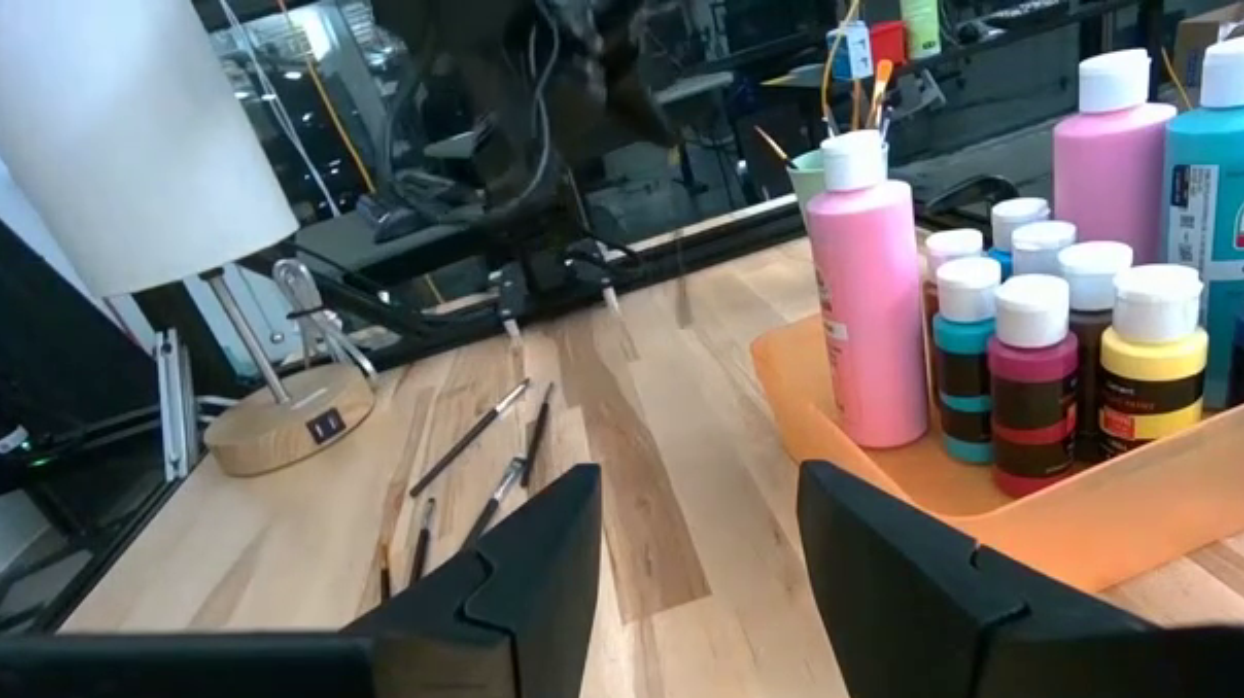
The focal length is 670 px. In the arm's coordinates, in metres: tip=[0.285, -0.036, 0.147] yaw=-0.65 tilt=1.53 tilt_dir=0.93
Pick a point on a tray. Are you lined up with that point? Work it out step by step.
Tray: at (1195, 486)
Going straight down, the gripper lands: below the image
Error right in the image ≈ 0.159 m
Error up in the image ≈ 0.110 m
Image right, in the arm's axes = (cos(yaw), sin(yaw)) = (cos(-0.65), sin(-0.65)) = (0.796, -0.605)
Image up, in the arm's axes = (-sin(yaw), cos(yaw)) = (0.605, 0.796)
Move = error right × image right + error up × image up = 0.159 × (0.796, -0.605) + 0.110 × (0.605, 0.796) = (0.193, -0.009) m
Goal = tip + move = (0.285, -0.036) + (0.193, -0.009) = (0.478, -0.045) m
Distance to move = √(0.193² + (-0.009)²) = 0.193 m
Lined up (within 0.02 m)? 0.193 ≥ 0.02, so no
